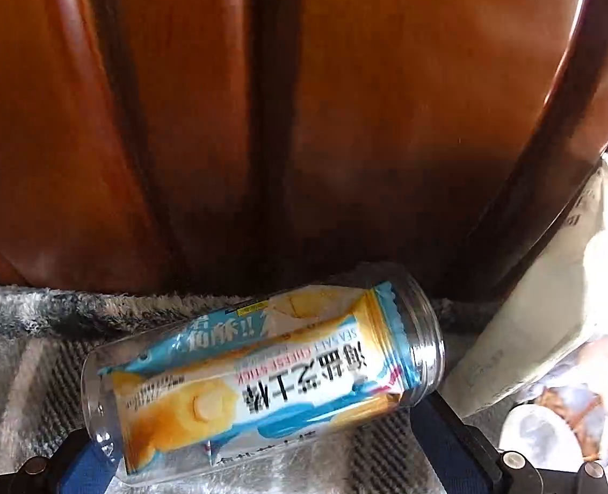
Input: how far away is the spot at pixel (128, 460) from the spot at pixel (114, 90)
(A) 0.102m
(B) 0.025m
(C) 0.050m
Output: A
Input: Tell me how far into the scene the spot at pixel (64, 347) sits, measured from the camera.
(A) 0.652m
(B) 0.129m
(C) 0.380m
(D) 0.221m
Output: B
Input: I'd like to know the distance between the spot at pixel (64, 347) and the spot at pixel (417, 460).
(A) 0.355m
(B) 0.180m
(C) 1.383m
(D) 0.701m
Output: B
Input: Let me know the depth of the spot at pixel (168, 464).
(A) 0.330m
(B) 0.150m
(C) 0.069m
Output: C
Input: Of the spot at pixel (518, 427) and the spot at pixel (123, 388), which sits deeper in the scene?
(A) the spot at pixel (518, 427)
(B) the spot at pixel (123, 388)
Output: A
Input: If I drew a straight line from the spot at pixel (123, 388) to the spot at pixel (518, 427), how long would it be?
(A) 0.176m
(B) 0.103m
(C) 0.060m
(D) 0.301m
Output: A
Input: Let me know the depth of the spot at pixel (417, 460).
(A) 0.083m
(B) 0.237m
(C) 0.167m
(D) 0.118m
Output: D
